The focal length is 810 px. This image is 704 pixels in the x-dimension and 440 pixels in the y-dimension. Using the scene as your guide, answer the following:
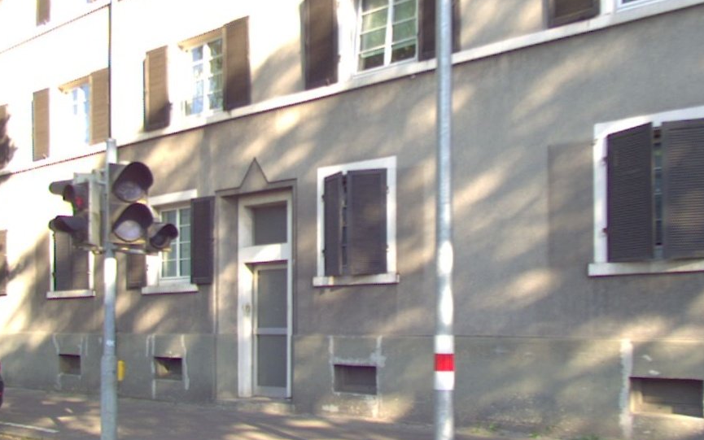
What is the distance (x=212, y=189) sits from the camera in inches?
538

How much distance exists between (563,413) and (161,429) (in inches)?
215

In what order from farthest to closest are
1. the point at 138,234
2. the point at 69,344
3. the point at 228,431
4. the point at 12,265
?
the point at 12,265, the point at 69,344, the point at 228,431, the point at 138,234

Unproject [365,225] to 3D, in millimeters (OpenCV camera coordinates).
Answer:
(170, 95, 11540)

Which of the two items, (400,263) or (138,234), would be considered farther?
(400,263)

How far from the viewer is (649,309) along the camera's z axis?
29.9 feet

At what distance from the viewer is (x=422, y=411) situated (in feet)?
35.1

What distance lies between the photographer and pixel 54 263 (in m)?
16.5

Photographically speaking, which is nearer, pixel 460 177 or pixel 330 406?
pixel 460 177

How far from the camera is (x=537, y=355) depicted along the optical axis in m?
9.82

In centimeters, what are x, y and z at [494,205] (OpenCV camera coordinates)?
(181, -16, 1055)

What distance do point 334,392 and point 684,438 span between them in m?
4.85

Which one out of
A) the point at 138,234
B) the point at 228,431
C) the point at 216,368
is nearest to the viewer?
the point at 138,234

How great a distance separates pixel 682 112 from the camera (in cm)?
916

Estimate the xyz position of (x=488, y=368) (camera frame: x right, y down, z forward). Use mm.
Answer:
(1715, 1817, 10182)

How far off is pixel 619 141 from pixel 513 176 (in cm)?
135

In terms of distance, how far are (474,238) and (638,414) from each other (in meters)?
2.89

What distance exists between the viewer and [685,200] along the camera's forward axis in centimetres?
885

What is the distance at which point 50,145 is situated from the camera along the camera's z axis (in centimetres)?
1703

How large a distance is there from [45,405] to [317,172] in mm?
6867

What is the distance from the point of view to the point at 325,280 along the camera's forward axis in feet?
39.3

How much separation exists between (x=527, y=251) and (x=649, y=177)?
5.69 feet

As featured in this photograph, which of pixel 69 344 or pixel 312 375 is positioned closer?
pixel 312 375
